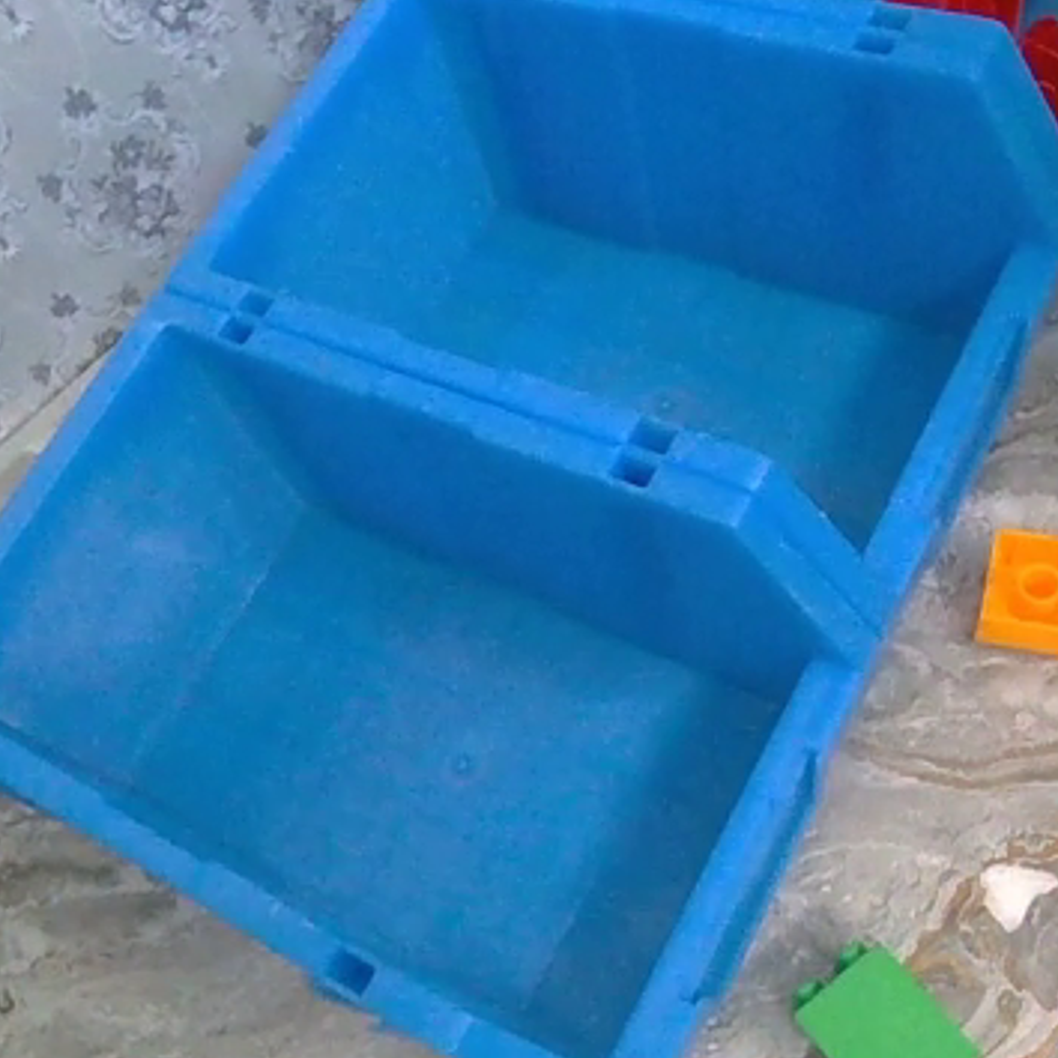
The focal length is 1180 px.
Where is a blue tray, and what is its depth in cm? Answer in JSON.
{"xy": [467, 694], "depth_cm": 41.1}
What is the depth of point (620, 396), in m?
0.442
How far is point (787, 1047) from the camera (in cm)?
34.6
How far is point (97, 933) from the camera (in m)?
0.414
